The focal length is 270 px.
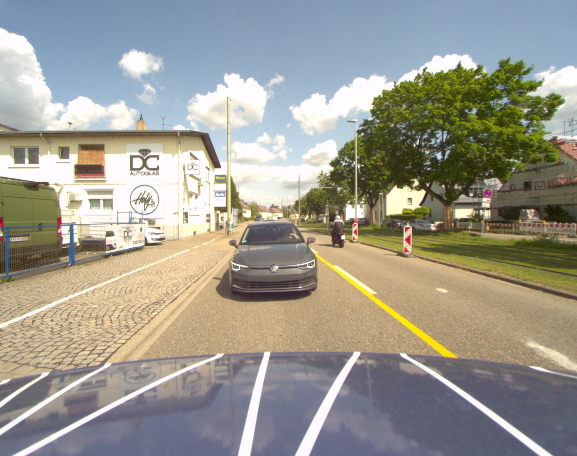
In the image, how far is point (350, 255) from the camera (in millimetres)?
11751

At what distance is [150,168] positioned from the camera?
1697cm

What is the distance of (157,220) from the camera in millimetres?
17215

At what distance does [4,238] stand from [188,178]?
1289cm

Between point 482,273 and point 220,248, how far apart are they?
36.8ft

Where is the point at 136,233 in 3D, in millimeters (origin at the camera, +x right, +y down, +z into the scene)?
(-6804, 256, 11279)

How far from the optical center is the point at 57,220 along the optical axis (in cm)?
787

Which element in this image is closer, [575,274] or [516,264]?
[575,274]

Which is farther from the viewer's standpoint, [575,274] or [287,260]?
[575,274]

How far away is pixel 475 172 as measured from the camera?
2393cm

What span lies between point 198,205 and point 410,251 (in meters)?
16.2

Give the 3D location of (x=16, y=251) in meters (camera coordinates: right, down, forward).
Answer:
(-7.38, 0.62, 6.59)

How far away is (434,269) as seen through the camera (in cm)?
880

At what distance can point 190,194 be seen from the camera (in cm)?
1934

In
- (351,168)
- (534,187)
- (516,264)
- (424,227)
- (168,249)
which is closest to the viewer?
(516,264)

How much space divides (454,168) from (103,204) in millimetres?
25239

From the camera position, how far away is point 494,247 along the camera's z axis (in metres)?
15.3

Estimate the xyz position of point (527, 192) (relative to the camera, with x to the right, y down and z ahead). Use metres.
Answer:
(26.64, -4.06, 32.12)

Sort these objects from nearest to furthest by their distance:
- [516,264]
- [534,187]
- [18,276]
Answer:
1. [18,276]
2. [516,264]
3. [534,187]

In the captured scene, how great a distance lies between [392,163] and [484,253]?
14.6 m

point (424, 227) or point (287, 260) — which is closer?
point (287, 260)

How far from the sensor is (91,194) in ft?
55.6

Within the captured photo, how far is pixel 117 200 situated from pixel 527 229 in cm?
3372
